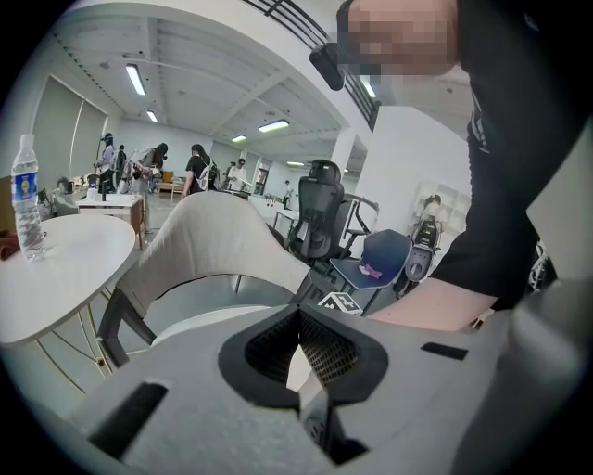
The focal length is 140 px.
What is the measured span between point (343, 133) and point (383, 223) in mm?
1904

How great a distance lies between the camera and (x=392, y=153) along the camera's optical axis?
2.334m

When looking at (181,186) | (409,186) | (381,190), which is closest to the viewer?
(409,186)

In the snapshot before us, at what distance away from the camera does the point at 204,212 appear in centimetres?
36.5

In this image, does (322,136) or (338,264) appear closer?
(338,264)

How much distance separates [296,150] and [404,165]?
138.79 inches

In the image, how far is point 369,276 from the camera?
968mm

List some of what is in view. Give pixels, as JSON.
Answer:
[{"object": "seat", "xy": [199, 325]}]

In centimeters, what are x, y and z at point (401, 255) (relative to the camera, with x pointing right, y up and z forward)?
(80.7, -14.8, 91.6)

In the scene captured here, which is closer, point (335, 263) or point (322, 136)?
point (335, 263)

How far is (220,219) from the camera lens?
399mm

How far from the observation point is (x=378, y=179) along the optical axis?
2569mm

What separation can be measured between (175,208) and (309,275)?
42.8 centimetres

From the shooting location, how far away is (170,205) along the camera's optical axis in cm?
304.1

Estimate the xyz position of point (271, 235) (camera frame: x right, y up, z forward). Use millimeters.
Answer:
(-80, 4, 464)

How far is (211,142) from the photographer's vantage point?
14.780ft

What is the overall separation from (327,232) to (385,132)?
3.152 metres

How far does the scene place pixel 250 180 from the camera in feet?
16.422
